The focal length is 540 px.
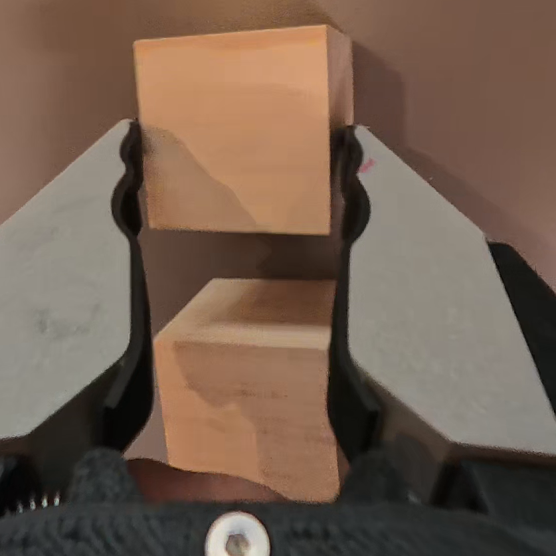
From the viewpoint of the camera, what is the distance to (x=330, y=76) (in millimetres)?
126

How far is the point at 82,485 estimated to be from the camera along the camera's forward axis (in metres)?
0.062

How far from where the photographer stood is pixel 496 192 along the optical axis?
16.9 centimetres

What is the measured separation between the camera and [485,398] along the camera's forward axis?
74 mm

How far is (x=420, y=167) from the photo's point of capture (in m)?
0.171

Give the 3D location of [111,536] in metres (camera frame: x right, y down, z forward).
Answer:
(-0.016, 0.023, 0.055)

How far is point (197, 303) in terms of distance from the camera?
0.589 ft

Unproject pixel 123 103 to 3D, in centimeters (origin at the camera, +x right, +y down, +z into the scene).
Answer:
(-5.8, -6.6, 18.8)

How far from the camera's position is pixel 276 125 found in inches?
5.01

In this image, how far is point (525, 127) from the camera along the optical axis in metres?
0.160

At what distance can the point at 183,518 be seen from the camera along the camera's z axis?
0.057m
